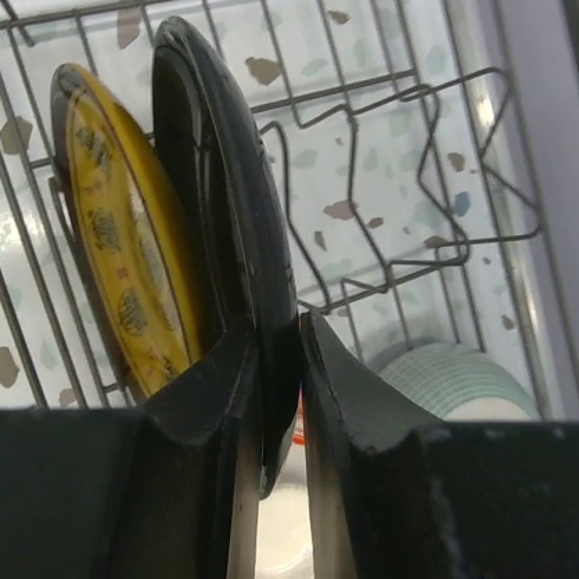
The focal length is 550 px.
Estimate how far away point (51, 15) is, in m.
0.262
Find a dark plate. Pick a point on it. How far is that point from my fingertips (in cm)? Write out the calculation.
Where the fingertips would meet: pixel (281, 320), depth ≈ 14.9 cm
Dark plate: pixel (209, 166), depth ≈ 15.1 cm
Forward = object depth − fingertip depth = 15.1 − 14.9 = 0.2 cm
Right of the fingertips ≈ -2.0 cm
Down from the fingertips ≈ -4.2 cm
Distance = √(forward² + right² + down²) = √(0.2² + (-2.0)² + (-4.2)²) = 4.7 cm
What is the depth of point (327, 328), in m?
0.125
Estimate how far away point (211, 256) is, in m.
0.151
